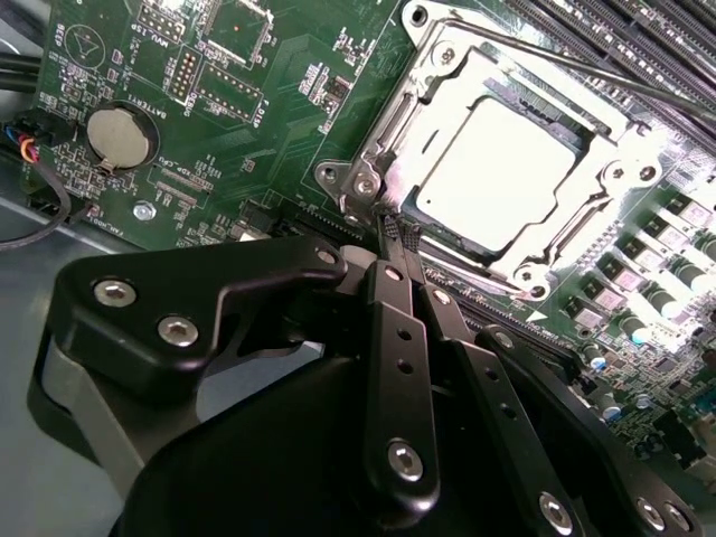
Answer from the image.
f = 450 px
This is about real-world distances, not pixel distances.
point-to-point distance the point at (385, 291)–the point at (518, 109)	7.5cm
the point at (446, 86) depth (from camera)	13.3cm
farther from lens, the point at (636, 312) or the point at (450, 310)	The point at (636, 312)
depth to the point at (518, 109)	13.8cm
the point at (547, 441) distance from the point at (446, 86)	10.1cm
